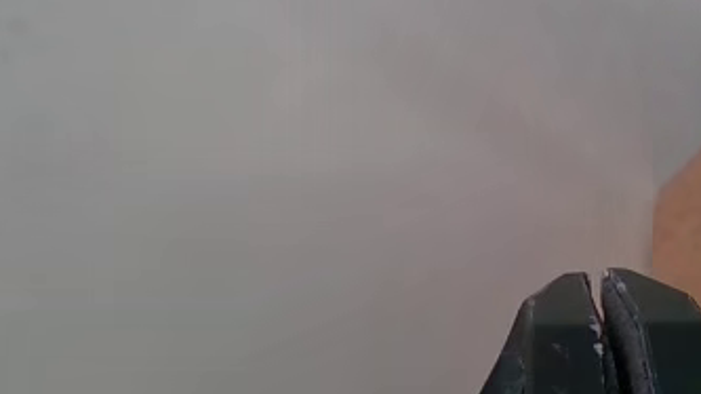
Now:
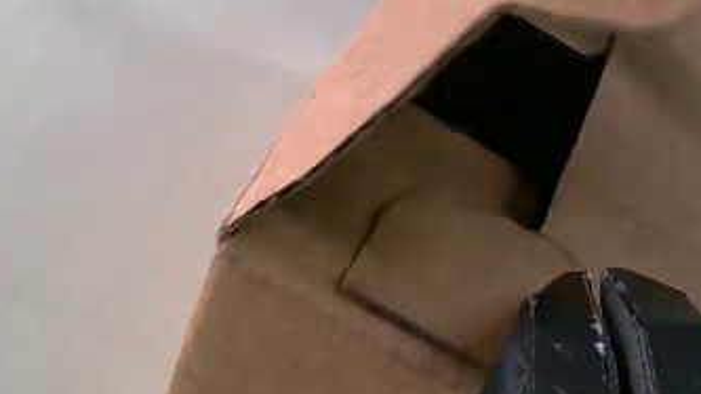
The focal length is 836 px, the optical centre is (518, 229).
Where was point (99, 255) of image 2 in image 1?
out of view
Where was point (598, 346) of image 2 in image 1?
on the gripper
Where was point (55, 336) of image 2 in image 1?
out of view
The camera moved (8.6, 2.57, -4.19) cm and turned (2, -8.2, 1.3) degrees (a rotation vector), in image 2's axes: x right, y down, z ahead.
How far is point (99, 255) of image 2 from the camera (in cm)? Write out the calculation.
Same point in image 1: out of view, so can't triangulate
Depth ≈ 14.5 cm
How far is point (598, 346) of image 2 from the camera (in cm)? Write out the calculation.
Same point in image 1: it moves with the camera, so can't triangulate
Depth ≈ 7.6 cm
